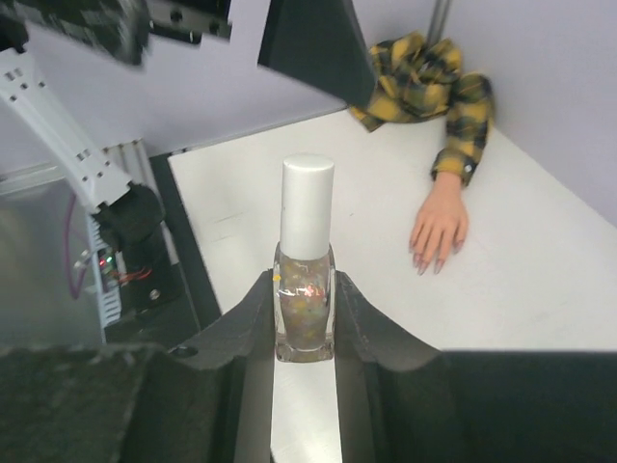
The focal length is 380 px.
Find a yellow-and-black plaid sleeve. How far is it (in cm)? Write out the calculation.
Pixel: (469, 113)
Endpoints: (446, 123), (488, 133)
Size in pixels = sqrt((488 - 446)^2 + (133 - 123)^2) = 43 px
Real size ≈ 8.7 cm
Depth = focal length * real size / size in pixels = 380 * 8.7 / 43 = 76.9 cm
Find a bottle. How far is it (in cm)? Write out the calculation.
Pixel: (305, 272)
Endpoints: (304, 153), (304, 362)
Size in pixels = 362 - 153 = 209 px
Real size ≈ 6.8 cm
Depth = focal length * real size / size in pixels = 380 * 6.8 / 209 = 12.4 cm
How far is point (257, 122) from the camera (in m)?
0.899
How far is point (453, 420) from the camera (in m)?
0.032
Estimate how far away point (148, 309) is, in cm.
55.8
